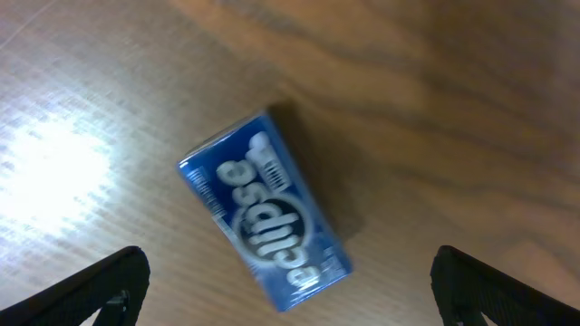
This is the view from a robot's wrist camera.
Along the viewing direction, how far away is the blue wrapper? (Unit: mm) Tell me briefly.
Roughly 107 mm from the viewpoint.
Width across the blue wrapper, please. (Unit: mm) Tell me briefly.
Around 35 mm across.
